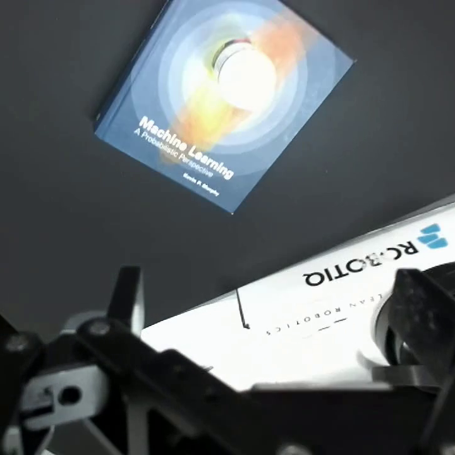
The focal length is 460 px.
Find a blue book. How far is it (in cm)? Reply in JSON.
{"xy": [235, 71], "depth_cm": 44.3}
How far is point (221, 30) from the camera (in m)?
0.501
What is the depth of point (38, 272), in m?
0.712
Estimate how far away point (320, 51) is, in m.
0.520
